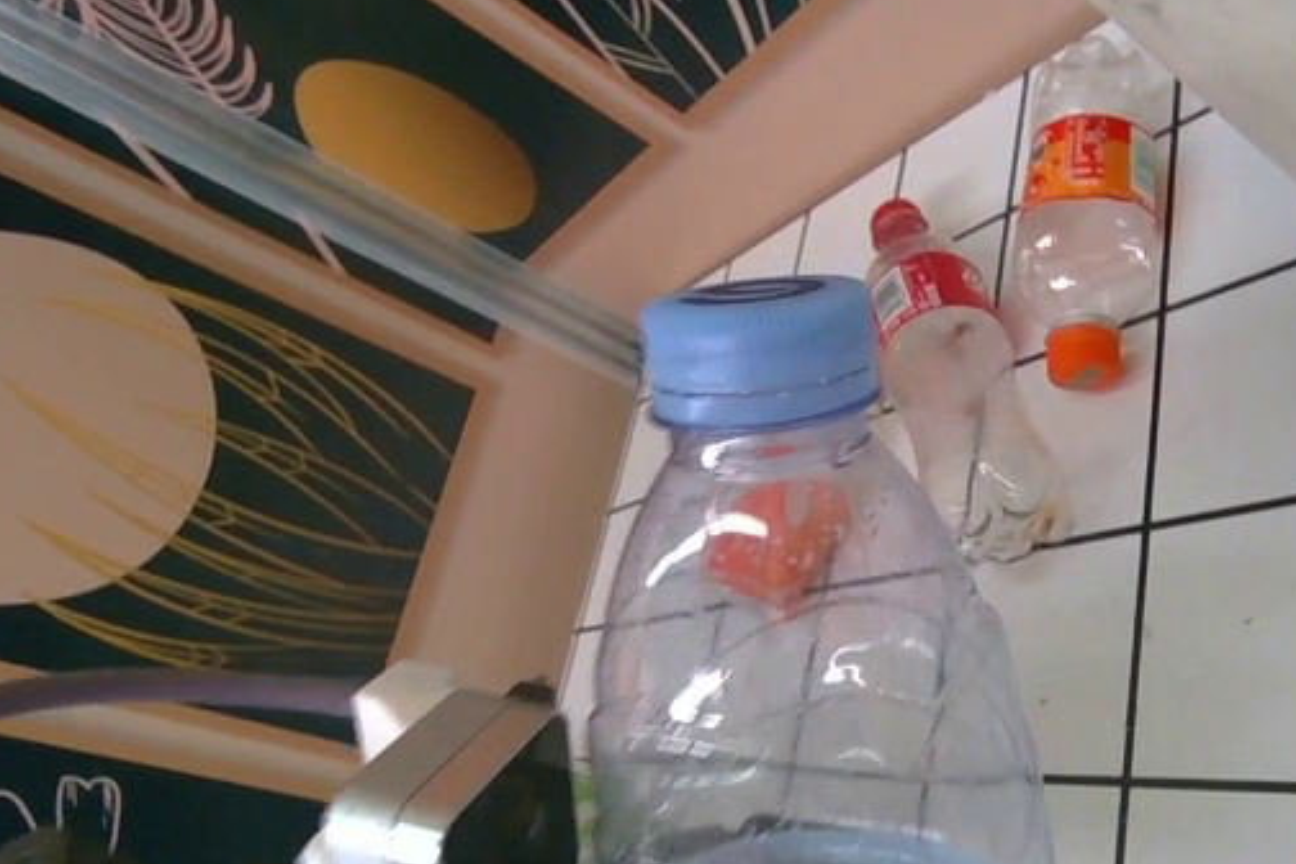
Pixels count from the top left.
1. If a depth image from this camera shows near things brighter, would the bottle at [988, 471] appear brighter than the blue cap at [759, 353]?
no
2. If the blue cap at [759, 353] were knocked directly away from the bottle at [988, 471], would it slide toward the right or left edge of the picture?
left
3. Does the bottle at [988, 471] sit sideways between the blue cap at [759, 353] and the image's right edge?
yes
